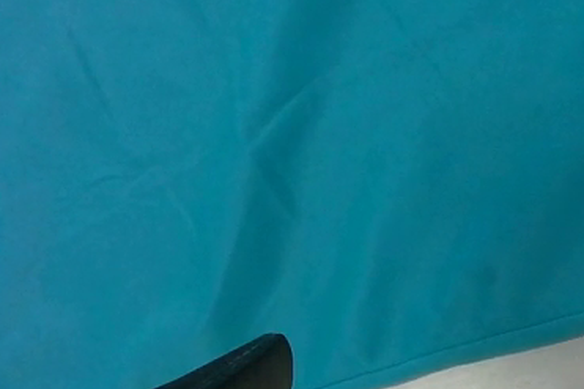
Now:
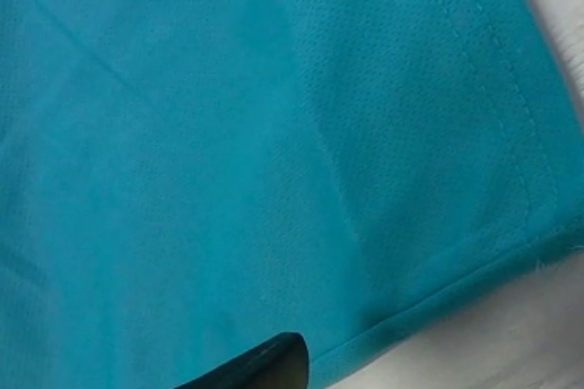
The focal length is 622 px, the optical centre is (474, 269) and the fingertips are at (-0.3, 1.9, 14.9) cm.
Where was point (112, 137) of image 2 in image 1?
[407, 111]
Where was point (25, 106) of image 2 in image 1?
[336, 66]
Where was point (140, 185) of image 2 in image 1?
[421, 153]
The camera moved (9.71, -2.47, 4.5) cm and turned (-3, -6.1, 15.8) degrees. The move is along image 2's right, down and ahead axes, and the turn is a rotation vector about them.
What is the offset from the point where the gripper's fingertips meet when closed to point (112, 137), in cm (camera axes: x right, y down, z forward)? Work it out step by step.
Match in image 1: (407, 111)
Lens distortion: small
Corrected for the turn = (407, 111) rotated by (3, 6.1, -15.8) degrees = (427, 93)
Disparity in x = 427 - 112 = 315 px
Pixels from centre = 427 - 474 = -47 px
Depth = (focal length * move right - pixels from centre * move ahead) / disparity = (622 * 9.71 - (-47) * 4.5) / 315 = (6039.62 - (-211.5)) / 315 = 6251.12 / 315 = 19.8 cm
Right of the camera: about -11.7 cm
Down from the camera: about -4.3 cm
Offset = (right, down, depth) - fingertips = (-11.7, -4.3, 19.8) - (-0.3, 1.9, 14.9) = (-11.4, -6.2, 4.9) cm
Would closing now pinch that exact spot? no
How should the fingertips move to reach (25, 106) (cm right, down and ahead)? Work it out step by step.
Match in image 1: (336, 66)
Lens distortion: small
Corrected for the turn = (336, 66) rotated by (3, 6.1, -15.8) degrees = (348, 71)
Disparity in x = 348 - 25 = 323 px
Pixels from centre = 348 - 474 = -126 px
Depth = (focal length * move right - pixels from centre * move ahead) / disparity = (622 * 9.71 - (-126) * 4.5) / 323 = (6039.62 - (-567)) / 323 = 6606.62 / 323 = 20.5 cm
Right of the camera: about -15.0 cm
Down from the camera: about -5.5 cm
Offset = (right, down, depth) - fingertips = (-15.0, -5.5, 20.5) - (-0.3, 1.9, 14.9) = (-14.7, -7.4, 5.6) cm
Would closing now pinch that exact spot? no
